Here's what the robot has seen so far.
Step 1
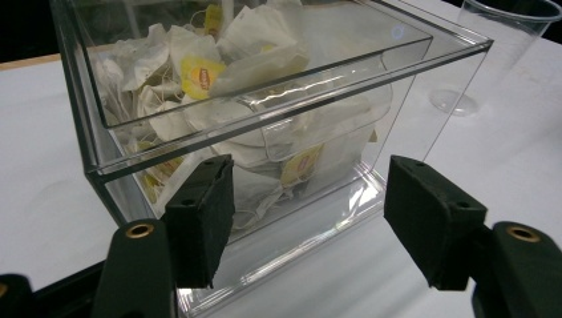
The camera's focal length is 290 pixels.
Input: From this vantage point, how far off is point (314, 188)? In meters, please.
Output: 0.185 m
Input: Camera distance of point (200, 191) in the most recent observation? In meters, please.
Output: 0.074 m
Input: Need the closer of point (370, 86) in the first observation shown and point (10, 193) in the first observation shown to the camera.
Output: point (370, 86) in the first observation shown
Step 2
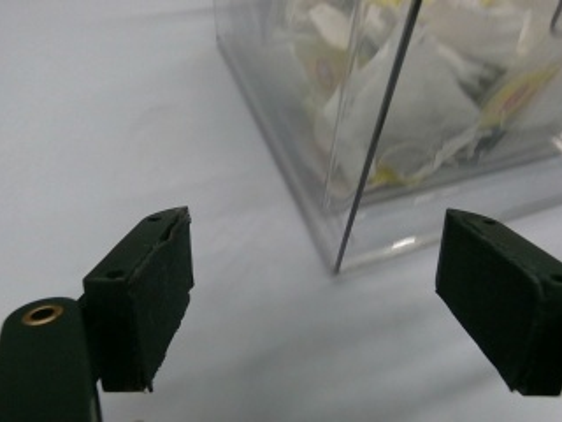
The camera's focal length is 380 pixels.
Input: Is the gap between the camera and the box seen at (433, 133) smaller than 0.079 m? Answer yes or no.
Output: no
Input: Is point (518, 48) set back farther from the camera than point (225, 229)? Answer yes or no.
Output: no
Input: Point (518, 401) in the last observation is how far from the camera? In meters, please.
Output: 0.123 m
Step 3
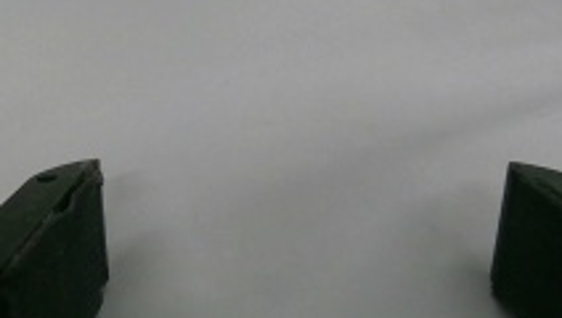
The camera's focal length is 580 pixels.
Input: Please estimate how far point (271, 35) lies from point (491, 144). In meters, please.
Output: 0.054 m
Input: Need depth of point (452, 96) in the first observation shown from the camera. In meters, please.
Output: 0.141 m
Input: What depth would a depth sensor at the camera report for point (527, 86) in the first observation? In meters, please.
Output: 0.320 m
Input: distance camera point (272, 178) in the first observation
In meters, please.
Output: 0.149 m
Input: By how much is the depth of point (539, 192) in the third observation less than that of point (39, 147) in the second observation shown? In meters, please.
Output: 0.104 m
